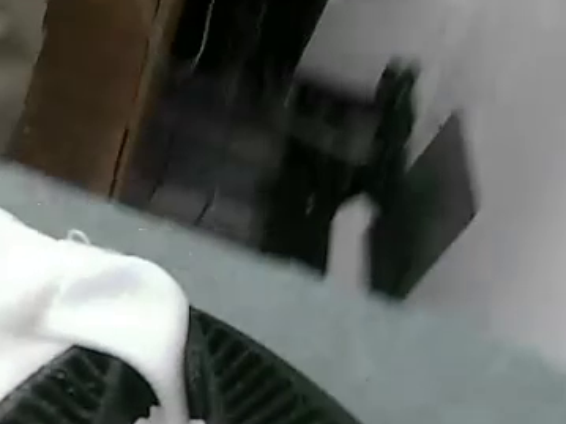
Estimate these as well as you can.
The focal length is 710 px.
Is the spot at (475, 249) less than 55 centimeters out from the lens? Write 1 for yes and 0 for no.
0
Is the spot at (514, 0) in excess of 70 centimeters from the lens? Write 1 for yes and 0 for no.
1
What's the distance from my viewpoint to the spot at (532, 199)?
110.6 centimeters
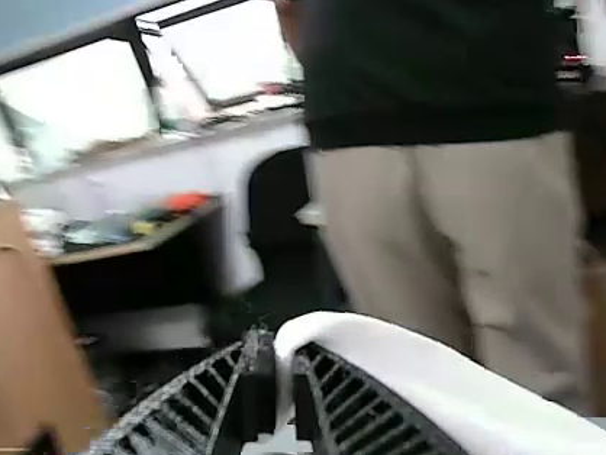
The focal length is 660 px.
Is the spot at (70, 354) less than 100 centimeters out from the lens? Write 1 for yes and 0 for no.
0
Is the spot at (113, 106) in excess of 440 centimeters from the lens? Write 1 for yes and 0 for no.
0
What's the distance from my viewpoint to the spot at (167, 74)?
252.1 centimeters
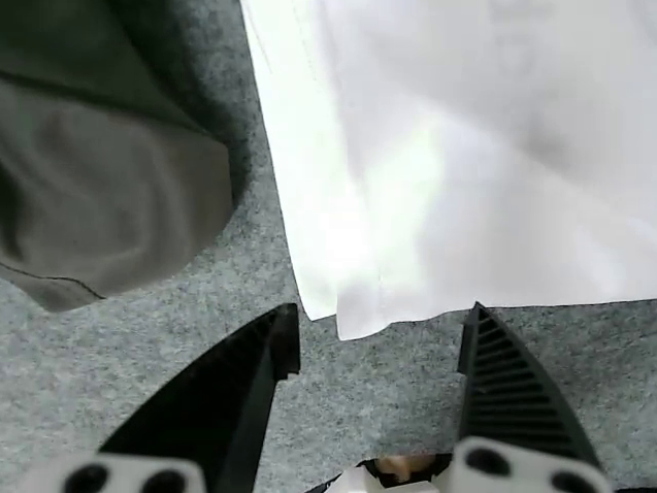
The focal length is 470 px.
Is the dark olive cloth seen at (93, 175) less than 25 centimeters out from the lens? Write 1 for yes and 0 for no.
1
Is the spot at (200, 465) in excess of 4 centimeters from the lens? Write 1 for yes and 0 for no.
1
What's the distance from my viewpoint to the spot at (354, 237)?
16.6 centimeters
